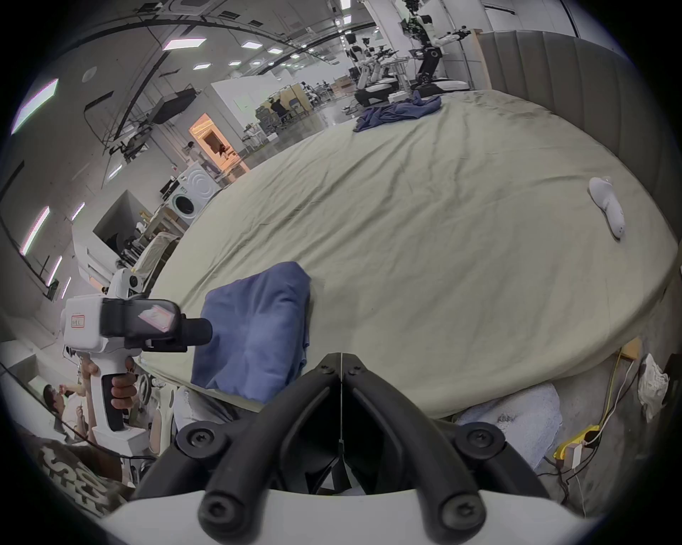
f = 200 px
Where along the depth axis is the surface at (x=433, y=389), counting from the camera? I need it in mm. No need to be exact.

Approx. 149 mm

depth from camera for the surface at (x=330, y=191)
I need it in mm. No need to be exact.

Approx. 419 mm

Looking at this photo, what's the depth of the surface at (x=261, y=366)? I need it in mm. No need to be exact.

Approx. 195 mm

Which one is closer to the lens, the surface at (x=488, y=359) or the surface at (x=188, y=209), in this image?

The surface at (x=488, y=359)

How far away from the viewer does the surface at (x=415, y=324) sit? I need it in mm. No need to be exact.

Approx. 192 mm

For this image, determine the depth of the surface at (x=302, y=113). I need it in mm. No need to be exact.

Approx. 5161 mm

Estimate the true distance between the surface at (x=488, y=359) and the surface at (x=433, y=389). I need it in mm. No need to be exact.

Approx. 58 mm

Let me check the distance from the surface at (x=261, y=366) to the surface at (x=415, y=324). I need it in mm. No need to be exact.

Approx. 168 mm

